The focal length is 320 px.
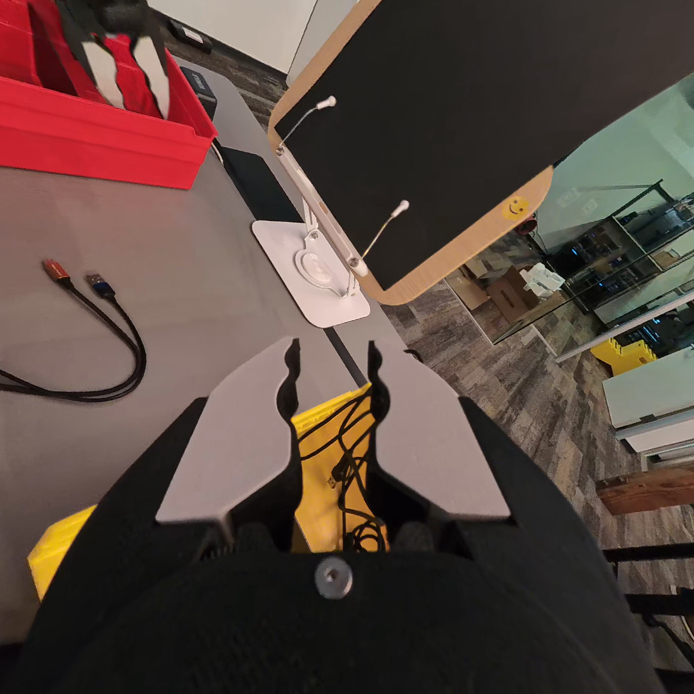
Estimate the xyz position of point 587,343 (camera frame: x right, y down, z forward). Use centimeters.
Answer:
(243.2, -2.0, 328.7)

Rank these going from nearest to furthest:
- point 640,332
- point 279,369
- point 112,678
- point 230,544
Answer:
point 112,678 → point 230,544 → point 279,369 → point 640,332

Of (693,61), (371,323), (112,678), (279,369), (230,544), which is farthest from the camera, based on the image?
(371,323)

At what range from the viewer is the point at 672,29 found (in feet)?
1.108

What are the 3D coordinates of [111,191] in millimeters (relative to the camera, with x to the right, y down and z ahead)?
(-310, -202, 412)

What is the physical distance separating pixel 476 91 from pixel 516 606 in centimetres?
46.8

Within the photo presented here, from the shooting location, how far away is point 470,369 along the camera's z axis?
2.280 meters

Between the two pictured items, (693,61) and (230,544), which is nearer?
(230,544)

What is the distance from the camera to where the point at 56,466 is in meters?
0.244

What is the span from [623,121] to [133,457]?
7.599 m

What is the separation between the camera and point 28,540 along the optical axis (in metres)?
0.215

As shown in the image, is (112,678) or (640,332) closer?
(112,678)

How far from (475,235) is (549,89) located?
0.526 ft

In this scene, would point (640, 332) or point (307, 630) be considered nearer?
point (307, 630)

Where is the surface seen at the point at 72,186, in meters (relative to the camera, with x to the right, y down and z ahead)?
(-0.337, -0.195, 0.383)

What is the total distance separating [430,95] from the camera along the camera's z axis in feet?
1.250

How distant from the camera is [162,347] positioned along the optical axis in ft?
1.129

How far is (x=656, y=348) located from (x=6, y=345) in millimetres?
6370

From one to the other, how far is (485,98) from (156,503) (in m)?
0.469

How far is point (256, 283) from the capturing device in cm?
48.0

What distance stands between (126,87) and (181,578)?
70.6 cm

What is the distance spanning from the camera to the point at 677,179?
496.5cm

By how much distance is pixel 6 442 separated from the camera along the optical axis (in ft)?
0.770
